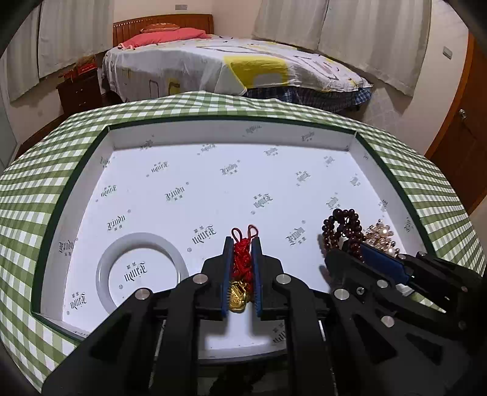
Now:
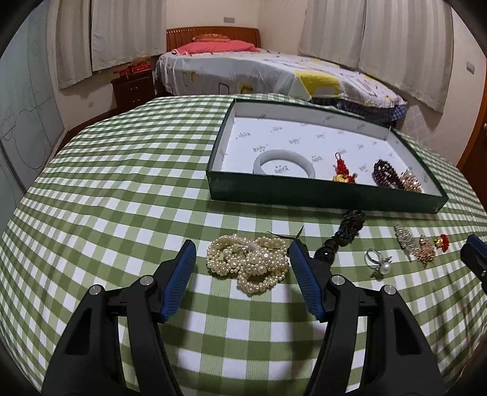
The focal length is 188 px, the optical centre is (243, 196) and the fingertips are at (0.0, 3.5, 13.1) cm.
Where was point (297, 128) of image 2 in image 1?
[198, 154]
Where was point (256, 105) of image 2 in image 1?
[139, 129]
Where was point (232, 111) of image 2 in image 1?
[101, 147]
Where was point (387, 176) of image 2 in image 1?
[344, 242]
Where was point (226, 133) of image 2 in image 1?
[79, 196]
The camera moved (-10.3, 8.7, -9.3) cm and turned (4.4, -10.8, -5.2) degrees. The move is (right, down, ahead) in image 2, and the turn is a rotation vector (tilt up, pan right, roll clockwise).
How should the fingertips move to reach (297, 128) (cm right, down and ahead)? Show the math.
Match in image 1: (198, 154)
Lens distortion: too large to triangulate
Depth by eye ≈ 29.4 cm
Right of the camera ≈ 9.1 cm
Down from the camera ≈ -11.6 cm
From the fingertips = (right, down, depth) - fingertips = (9.1, -11.6, 29.4) - (0.0, 3.5, 13.1) = (9.1, -15.1, 16.3) cm
Between the fingers? no
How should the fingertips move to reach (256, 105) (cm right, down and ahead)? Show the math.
Match in image 1: (139, 129)
Lens distortion: too large to triangulate
Depth by eye ≈ 30.1 cm
Right of the camera ≈ 2.3 cm
Down from the camera ≈ -15.9 cm
From the fingertips = (right, down, depth) - fingertips = (2.3, -15.9, 30.1) - (0.0, 3.5, 13.1) = (2.3, -19.4, 17.0) cm
Between the fingers? no
